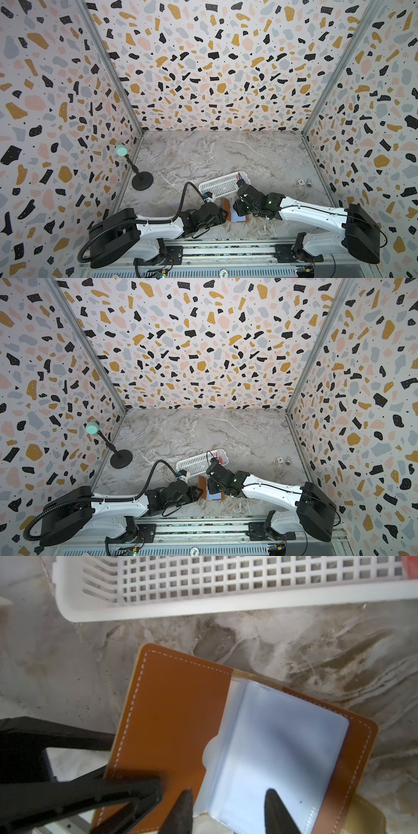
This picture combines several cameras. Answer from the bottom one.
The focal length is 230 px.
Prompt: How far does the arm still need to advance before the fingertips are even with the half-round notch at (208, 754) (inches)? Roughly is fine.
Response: 2 inches

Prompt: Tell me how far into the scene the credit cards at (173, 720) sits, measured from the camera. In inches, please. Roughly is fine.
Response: 5 inches

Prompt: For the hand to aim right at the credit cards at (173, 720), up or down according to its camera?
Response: up

